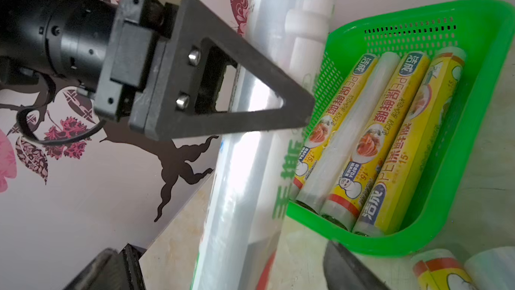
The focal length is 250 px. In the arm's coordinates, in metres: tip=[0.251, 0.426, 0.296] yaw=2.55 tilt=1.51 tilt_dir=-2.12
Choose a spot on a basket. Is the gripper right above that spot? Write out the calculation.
Basket: at (477, 94)
Spot straight below the gripper: below the picture
Offset right in the picture ≈ 0.209 m
Offset up in the picture ≈ 0.186 m
Picture right, in the arm's axes = (cos(yaw), sin(yaw)) = (cos(2.55), sin(2.55)) = (-0.830, 0.558)
Picture up, in the arm's axes = (-sin(yaw), cos(yaw)) = (-0.558, -0.830)
Move = offset right × picture right + offset up × picture up = 0.209 × (-0.830, 0.558) + 0.186 × (-0.558, -0.830) = (-0.277, -0.038) m
Target = tip + move = (0.251, 0.426) + (-0.277, -0.038) = (-0.026, 0.388) m
Length of the move = √((-0.277)² + (-0.038)²) = 0.280 m
Lined up (within 0.02 m)? 0.280 ≥ 0.02, so no
